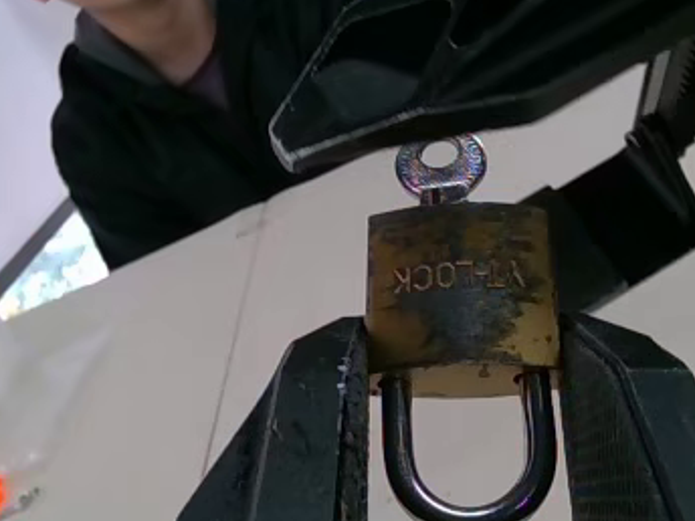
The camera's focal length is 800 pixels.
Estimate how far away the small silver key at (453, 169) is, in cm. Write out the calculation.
Real span ~ 1.2 cm
Edges: (398, 178), (486, 165)
Apparent span = sqrt((486 - 398)**2 + (178 - 165)**2) = 89 px
Distance = focal length * real span / apparent span = 800 * 1.2 / 89 = 10.8 cm
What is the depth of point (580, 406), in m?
0.091
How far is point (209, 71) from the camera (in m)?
0.841
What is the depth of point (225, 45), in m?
0.829
